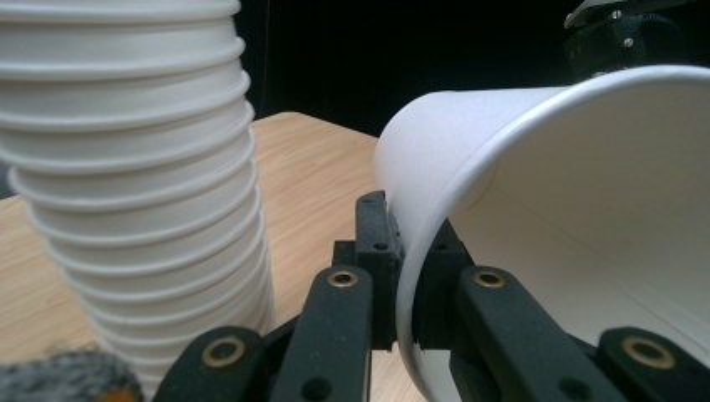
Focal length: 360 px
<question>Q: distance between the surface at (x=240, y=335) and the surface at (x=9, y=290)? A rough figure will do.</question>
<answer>33 centimetres.</answer>
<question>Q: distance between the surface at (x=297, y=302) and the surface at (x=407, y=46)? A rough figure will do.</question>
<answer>103 centimetres.</answer>
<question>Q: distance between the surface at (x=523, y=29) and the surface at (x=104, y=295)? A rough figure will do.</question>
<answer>101 centimetres.</answer>
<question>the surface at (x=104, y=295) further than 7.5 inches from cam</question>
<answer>No.</answer>
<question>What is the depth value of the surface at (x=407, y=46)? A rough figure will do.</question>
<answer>113 centimetres.</answer>
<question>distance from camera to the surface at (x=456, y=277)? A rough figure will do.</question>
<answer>8 centimetres.</answer>
